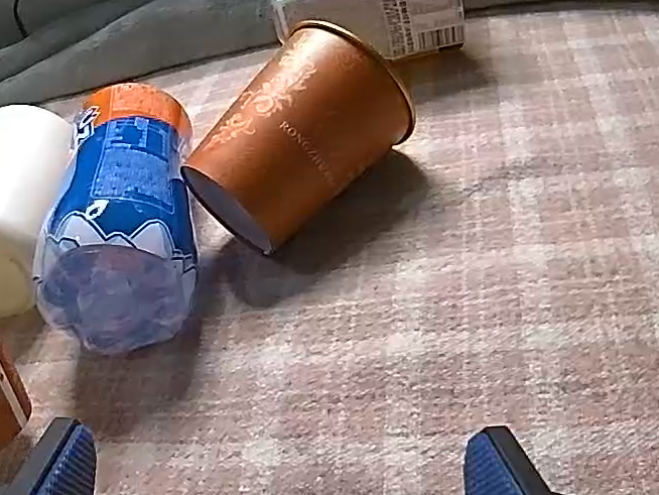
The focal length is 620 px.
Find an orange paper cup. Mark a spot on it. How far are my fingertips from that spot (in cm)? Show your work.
Where the fingertips would meet: at (280, 442), depth: about 12.9 cm
Orange paper cup: at (322, 109), depth: about 24.1 cm
Forward = object depth - fingertip depth = 24.1 - 12.9 = 11.2 cm
Right of the fingertips: about 1.8 cm
Down from the fingertips: about -10.1 cm
Total distance = sqrt(forward^2 + right^2 + down^2) = sqrt(11.2^2 + 1.8^2 + (-10.1)^2) = 15.2 cm
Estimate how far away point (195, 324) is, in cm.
25.4
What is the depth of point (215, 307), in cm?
25.8
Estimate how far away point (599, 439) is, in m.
0.164
